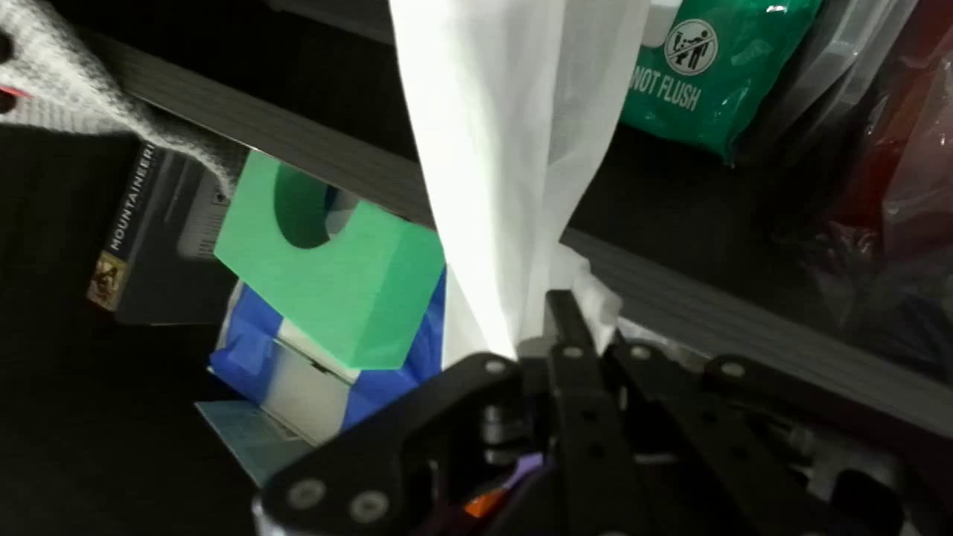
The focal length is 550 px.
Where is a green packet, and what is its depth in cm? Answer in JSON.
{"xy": [703, 77], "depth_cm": 30.6}
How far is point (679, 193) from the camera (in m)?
0.505
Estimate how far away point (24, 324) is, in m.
0.547
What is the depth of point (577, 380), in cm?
11.2
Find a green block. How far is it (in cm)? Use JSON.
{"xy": [348, 285], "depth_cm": 26.2}
